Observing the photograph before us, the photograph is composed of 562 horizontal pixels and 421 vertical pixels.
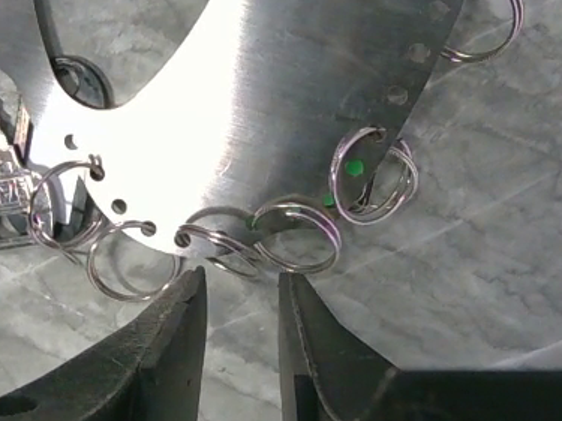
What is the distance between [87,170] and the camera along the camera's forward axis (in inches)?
6.41

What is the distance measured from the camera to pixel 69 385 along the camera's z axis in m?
0.081

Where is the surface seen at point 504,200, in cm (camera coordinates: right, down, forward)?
(5.4, -0.3, 15.8)

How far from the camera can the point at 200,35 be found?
0.498ft

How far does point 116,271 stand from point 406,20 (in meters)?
0.096

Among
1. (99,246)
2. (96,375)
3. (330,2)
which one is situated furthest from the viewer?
(99,246)

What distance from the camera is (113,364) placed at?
88 mm

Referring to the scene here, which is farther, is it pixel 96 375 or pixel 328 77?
pixel 328 77

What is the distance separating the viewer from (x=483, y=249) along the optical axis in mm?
162

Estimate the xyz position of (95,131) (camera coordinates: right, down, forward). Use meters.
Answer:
(-0.046, -0.020, 0.160)

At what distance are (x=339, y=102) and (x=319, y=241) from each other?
35mm

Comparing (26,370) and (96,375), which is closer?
(96,375)

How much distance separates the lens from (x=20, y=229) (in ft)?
0.557

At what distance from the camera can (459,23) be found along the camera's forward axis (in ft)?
0.485

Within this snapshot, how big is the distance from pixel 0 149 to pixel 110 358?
94mm

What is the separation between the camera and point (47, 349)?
0.179 meters

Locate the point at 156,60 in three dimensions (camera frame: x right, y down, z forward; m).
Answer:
(-0.030, -0.036, 0.155)

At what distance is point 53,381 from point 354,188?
93 mm

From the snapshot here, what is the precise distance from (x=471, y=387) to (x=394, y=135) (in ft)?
0.411

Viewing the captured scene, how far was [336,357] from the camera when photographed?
91mm

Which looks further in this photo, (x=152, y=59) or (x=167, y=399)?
(x=152, y=59)

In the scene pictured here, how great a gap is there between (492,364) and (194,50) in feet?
0.360

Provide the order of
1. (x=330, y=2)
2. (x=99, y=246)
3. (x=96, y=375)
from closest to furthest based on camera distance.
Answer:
(x=96, y=375), (x=330, y=2), (x=99, y=246)
